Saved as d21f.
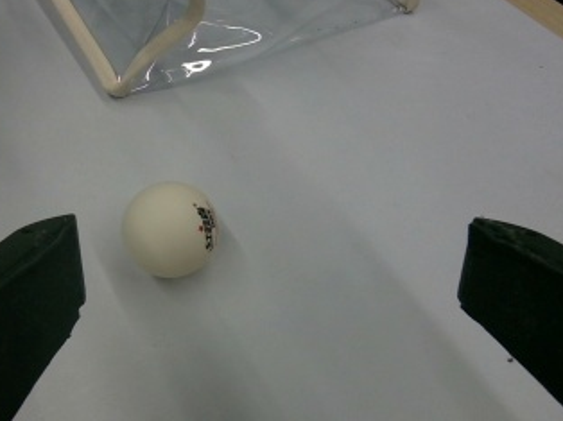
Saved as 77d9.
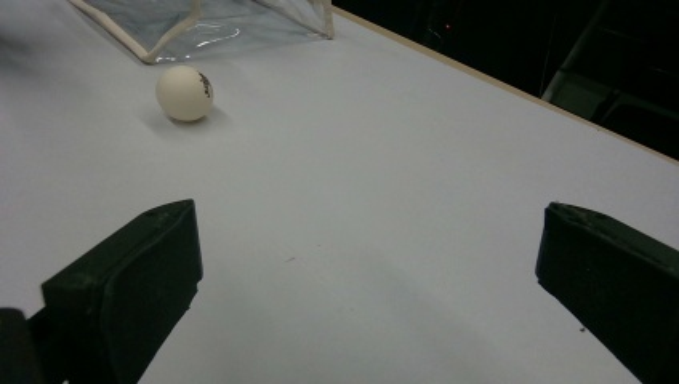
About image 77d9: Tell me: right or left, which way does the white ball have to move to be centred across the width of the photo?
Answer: right
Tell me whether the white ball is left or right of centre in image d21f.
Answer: left
